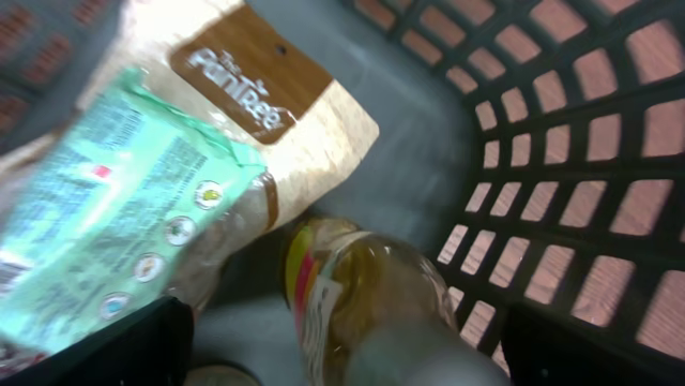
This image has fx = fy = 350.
To grasp the brown label seen at [248, 70], what opening width is needed? I need it in centimeters. -> 6.7 cm
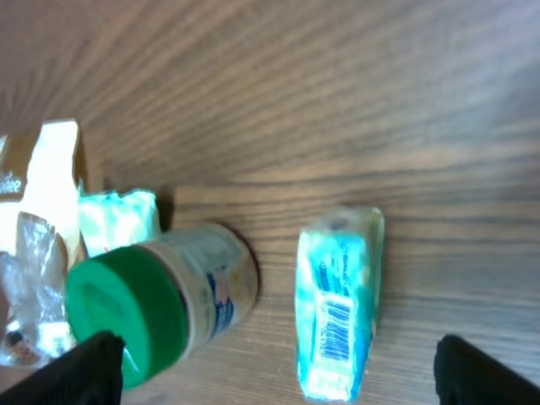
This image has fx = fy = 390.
To grasp the jar, what opening width is needed? I need it in centimeters. -> 5.9 cm
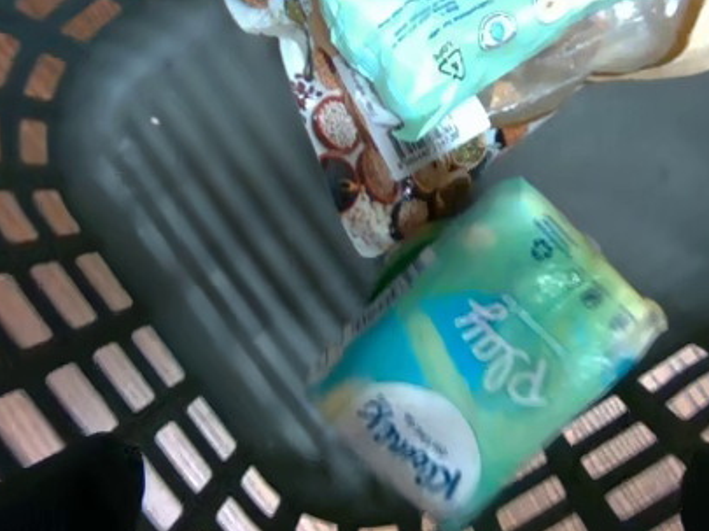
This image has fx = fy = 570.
To grasp the pale teal packet seen at [512, 326], what opening width is needed? I need it in centimeters. -> 5.2 cm
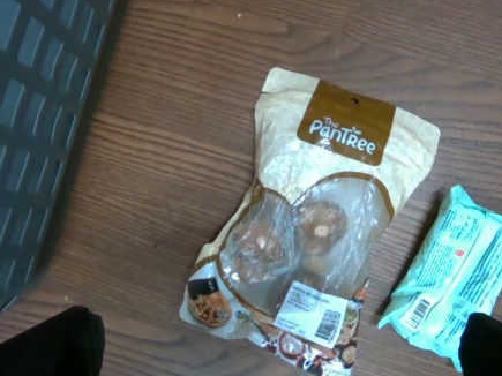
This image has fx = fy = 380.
To grasp the white sticker seen at [312, 310], what opening width is needed? I need it in centimeters. -> 4.6 cm
